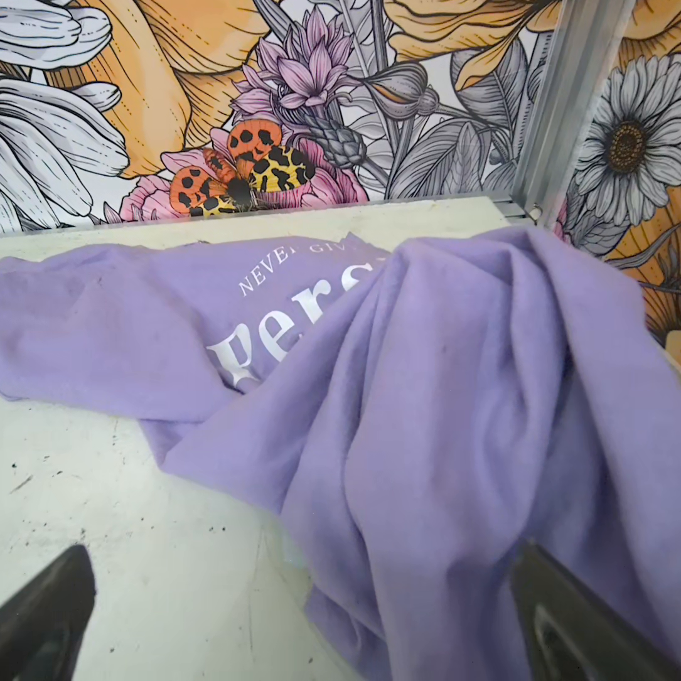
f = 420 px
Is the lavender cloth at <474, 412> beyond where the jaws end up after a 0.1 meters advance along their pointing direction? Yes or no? No
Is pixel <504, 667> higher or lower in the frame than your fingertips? Lower
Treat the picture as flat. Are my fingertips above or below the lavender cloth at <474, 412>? Below
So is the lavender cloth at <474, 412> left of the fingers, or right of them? Right
